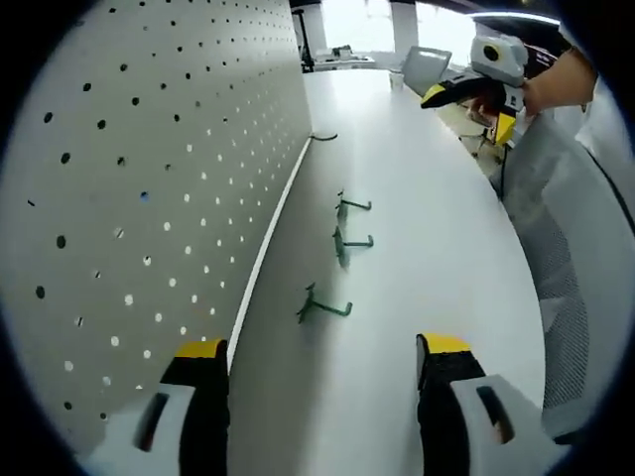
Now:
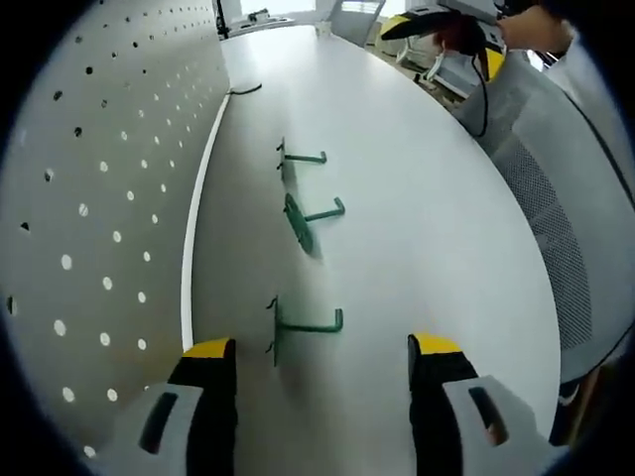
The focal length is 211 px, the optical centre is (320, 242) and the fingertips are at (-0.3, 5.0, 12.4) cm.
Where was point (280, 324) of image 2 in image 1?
[310, 300]
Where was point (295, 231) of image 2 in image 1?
[336, 249]
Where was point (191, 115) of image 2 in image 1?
[272, 148]
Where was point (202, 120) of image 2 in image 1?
[283, 156]
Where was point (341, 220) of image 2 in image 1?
[370, 250]
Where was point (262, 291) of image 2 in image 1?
[306, 276]
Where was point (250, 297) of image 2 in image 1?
[297, 280]
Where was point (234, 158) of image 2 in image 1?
[307, 195]
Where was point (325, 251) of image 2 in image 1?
[353, 266]
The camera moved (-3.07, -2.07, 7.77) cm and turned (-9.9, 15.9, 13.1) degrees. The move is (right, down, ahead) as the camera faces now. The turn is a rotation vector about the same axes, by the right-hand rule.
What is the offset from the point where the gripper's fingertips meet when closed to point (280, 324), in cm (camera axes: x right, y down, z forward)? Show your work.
Same point in image 1: (310, 300)
Lens distortion: small
Corrected for the turn = (310, 300) rotated by (9.9, -15.9, -13.1) degrees = (260, 272)
Disparity in y = 272 - 324 = -52 px
Pixels from centre = 272 - 242 = 30 px
Depth = (focal length × move down - pixels from centre × move ahead) / disparity = (211 × (-2.07) - 30 × 7.77) / (-52) = (-436.77 - 233.1) / (-52) = -669.87 / (-52) = 12.9 cm
Right of the camera ≈ -2.6 cm
Down from the camera ≈ 5.3 cm
From the fingertips = (right, down, depth) - fingertips = (-2.6, 5.3, 12.9) - (-0.3, 5.0, 12.4) = (-2.3, 0.3, 0.5) cm
Is that point where the fingertips would close? maybe
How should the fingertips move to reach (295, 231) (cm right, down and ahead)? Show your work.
Same point in image 1: (336, 249)
Lens distortion: small
Corrected for the turn = (336, 249) rotated by (9.9, -15.9, -13.1) degrees = (274, 215)
Disparity in x = 274 - 295 = -21 px
Pixels from centre = 274 - 320 = -46 px
Depth = (focal length × move right - pixels from centre × move ahead) / disparity = (211 × (-3.07) - (-46) × 7.77) / (-21) = (-647.77 - (-357.42)) / (-21) = -290.35 / (-21) = 13.8 cm
Right of the camera = (x - centre x) × depth / focal length = (295 - 320) × 13.8 / 211 = -1.6 cm
Down from the camera = (y - centre y) × depth / focal length = (231 - 242) × 13.8 / 211 = -0.7 cm
From the fingertips = (right, down, depth) - fingertips = (-1.6, -0.7, 13.8) - (-0.3, 5.0, 12.4) = (-1.3, -5.7, 1.4) cm
Is that point where the fingertips would close? no
